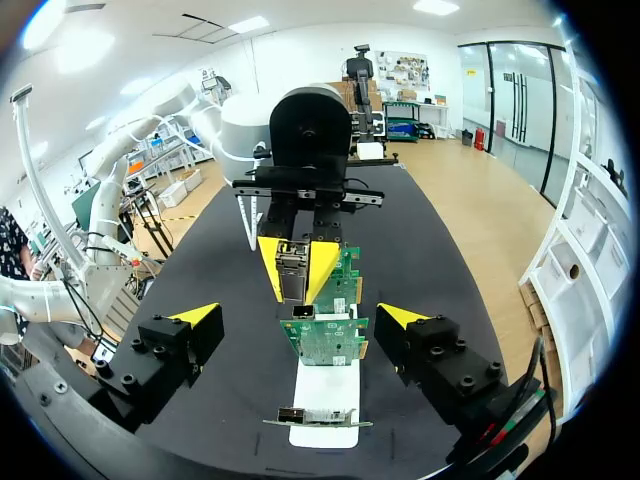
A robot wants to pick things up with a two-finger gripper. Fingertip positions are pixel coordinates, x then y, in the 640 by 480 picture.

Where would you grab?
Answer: [[272, 314], [322, 259]]

